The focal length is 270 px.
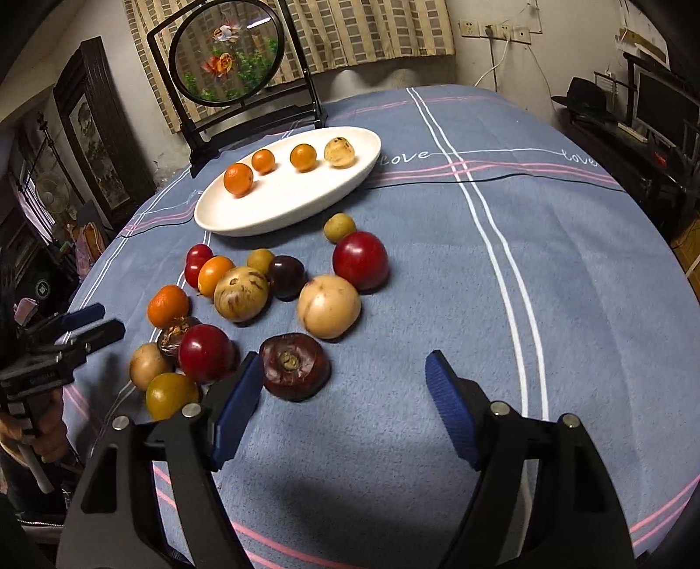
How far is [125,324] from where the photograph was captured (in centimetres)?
24.2

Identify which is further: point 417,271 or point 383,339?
point 417,271

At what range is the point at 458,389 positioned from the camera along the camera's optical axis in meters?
0.086

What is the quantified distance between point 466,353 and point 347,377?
0.070 m

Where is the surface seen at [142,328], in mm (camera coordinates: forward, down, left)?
(229, 47, 223)

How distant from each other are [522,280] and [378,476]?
14.9cm

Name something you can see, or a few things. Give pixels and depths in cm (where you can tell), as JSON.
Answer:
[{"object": "black stand", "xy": [228, 52]}, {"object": "white oval plate", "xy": [245, 218]}, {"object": "pale fruit", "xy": [339, 152], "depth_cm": 29.9}, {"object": "dark fruit", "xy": [294, 365], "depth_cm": 14.5}]

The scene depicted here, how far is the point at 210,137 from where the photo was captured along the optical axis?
3.879 ft

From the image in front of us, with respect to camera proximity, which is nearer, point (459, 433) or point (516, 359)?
point (459, 433)

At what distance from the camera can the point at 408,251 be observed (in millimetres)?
202

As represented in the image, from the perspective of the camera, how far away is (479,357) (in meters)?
0.134

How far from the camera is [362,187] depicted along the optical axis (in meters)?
0.280

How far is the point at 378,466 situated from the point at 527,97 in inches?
55.87

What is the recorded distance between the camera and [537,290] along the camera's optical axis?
0.146m

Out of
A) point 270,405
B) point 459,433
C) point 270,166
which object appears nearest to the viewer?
point 459,433

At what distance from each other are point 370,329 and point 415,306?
3.3cm

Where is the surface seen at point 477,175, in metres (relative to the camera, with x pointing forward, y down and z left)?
(0.239, -0.115, -0.136)

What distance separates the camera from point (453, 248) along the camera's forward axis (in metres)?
0.193
